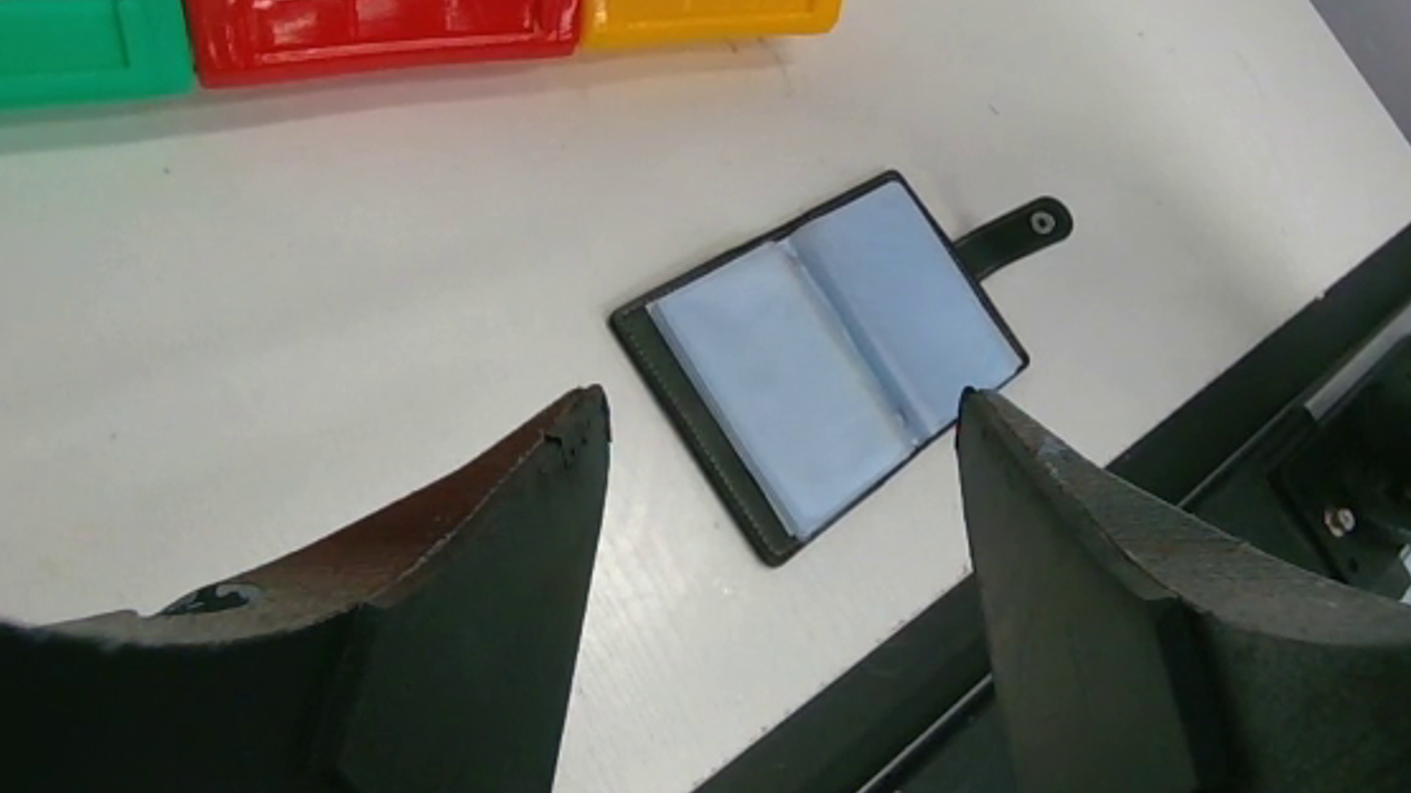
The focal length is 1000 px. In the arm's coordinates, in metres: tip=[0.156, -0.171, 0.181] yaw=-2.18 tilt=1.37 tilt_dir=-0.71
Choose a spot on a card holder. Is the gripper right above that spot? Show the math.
Card holder: pixel (817, 352)
Spot straight below the gripper: (510, 589)
Error right in the image ≈ 0.099 m
Error up in the image ≈ 0.092 m
Image right, in the arm's axes = (cos(yaw), sin(yaw)) = (cos(-2.18), sin(-2.18)) = (-0.572, -0.820)
Image up, in the arm's axes = (-sin(yaw), cos(yaw)) = (0.820, -0.572)
Move = error right × image right + error up × image up = 0.099 × (-0.572, -0.820) + 0.092 × (0.820, -0.572) = (0.019, -0.134) m
New position = tip + move = (0.156, -0.171) + (0.019, -0.134) = (0.175, -0.305) m
Distance to move = √(0.019² + (-0.134)²) = 0.135 m
Lined up (within 0.02 m)? 0.135 ≥ 0.02, so no
